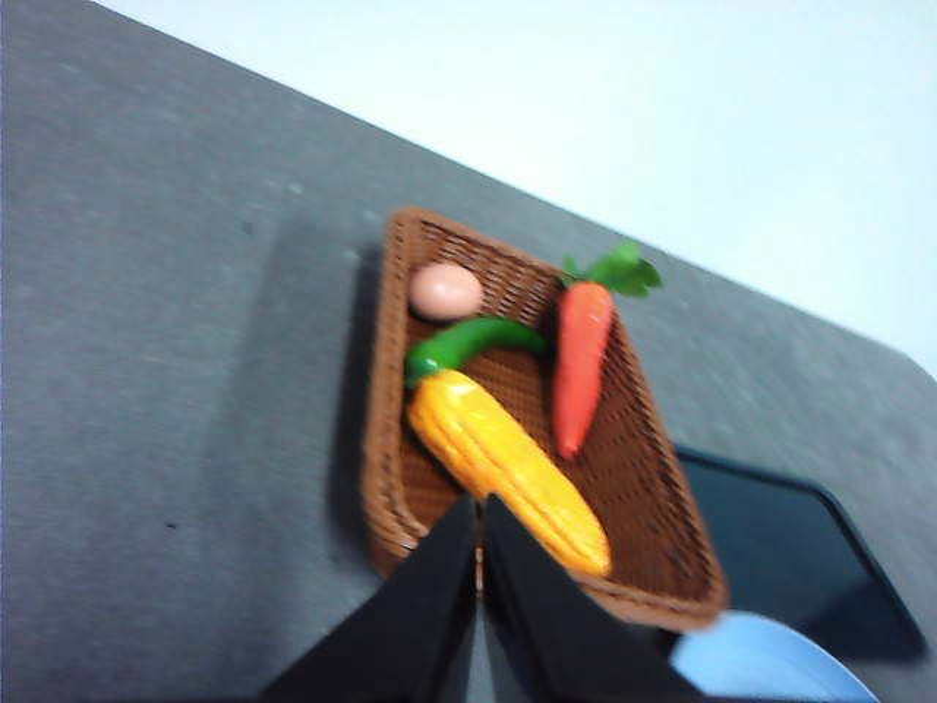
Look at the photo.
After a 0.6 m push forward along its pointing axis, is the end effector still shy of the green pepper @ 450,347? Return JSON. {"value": false}
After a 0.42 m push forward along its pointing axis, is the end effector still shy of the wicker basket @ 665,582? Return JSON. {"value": false}
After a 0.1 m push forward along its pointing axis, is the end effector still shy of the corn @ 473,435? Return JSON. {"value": true}
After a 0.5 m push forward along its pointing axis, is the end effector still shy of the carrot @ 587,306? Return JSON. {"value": false}
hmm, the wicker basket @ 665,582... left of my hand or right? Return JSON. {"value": "right"}
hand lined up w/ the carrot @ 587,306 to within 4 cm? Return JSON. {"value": false}
